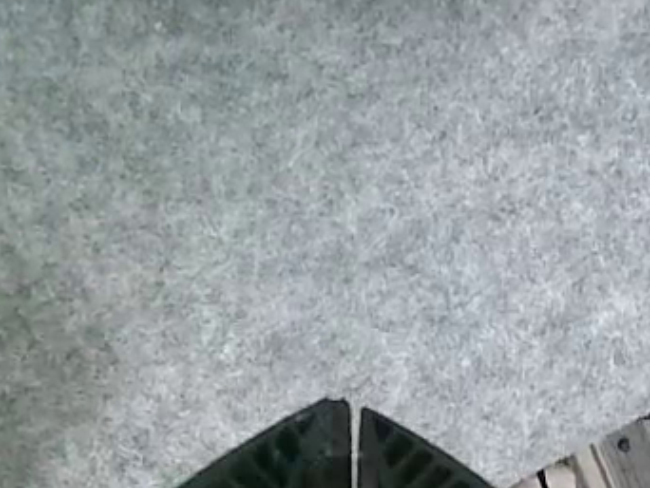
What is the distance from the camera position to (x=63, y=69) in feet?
0.684

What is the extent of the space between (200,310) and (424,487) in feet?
0.410

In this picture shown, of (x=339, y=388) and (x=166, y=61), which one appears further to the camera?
(x=339, y=388)

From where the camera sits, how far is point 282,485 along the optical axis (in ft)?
0.374

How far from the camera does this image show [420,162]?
22.4 cm

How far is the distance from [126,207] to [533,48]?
0.363 feet

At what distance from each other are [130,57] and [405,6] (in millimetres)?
67

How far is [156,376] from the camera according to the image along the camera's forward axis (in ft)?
0.743

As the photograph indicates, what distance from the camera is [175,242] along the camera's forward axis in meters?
0.220

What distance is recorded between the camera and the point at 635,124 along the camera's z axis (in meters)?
0.230

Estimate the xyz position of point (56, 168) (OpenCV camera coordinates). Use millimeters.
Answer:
(-63, -18, 213)

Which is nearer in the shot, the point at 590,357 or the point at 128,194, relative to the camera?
the point at 128,194

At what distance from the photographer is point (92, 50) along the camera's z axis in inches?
8.20

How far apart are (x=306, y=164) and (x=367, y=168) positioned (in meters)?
0.016

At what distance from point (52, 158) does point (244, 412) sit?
8.0cm

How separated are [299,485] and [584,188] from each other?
0.147 meters

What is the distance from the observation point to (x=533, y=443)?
247mm

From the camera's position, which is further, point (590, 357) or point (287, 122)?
point (590, 357)

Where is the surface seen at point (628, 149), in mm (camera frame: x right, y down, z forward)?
(83, -26, 231)

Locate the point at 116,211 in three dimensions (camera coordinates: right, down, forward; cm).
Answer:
(-5.0, -0.8, 21.6)

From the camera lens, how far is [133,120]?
213 millimetres
